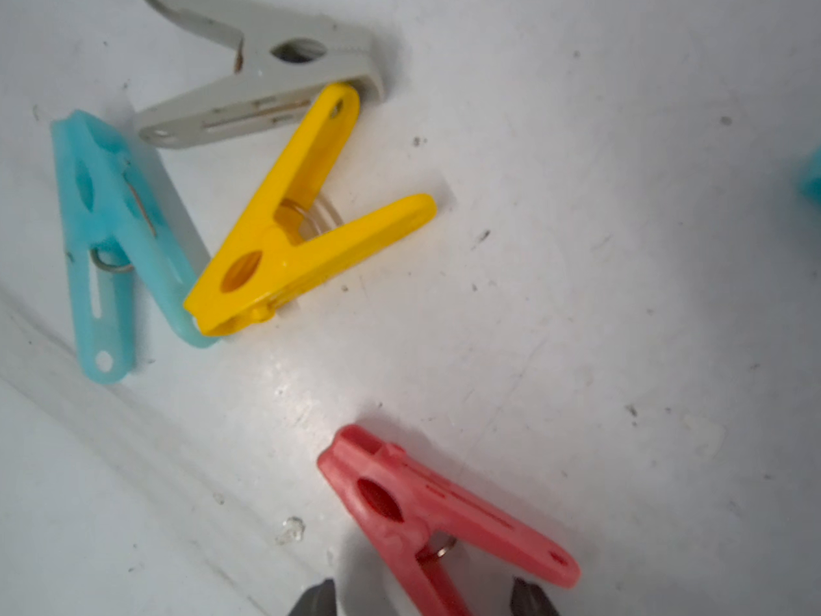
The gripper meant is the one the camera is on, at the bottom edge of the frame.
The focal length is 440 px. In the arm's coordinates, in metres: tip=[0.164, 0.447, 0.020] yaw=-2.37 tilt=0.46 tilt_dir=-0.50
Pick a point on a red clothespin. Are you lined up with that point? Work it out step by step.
Red clothespin: at (401, 502)
Going straight down, the gripper lands at: (428, 609)
Gap right in the picture ~ -0.005 m
Gap up in the picture ~ 0.023 m
Picture right, in the arm's axes = (cos(yaw), sin(yaw)) = (cos(-2.37), sin(-2.37)) = (-0.717, -0.697)
Picture up, in the arm's axes = (-sin(yaw), cos(yaw)) = (0.697, -0.717)
Move = gap right * picture right + gap up * picture up = -0.005 * (-0.717, -0.697) + 0.023 * (0.697, -0.717) = (0.020, -0.013) m
New position = tip + move = (0.164, 0.447) + (0.020, -0.013) = (0.184, 0.434) m
Length of the move = sqrt(0.020**2 + (-0.013)**2) = 0.024 m
Lined up (within 0.02 m)? 0.024 >= 0.02, so no
